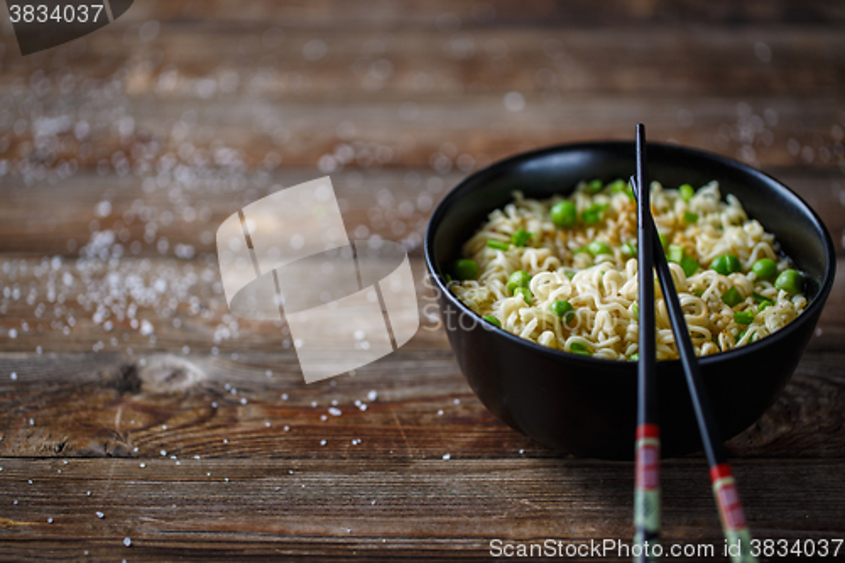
Measured across, the black ceramic bowl seen at (610, 386) comes to 146 mm.
The estimated width of the bowl of noodles seen at (583, 291) is 164 mm.
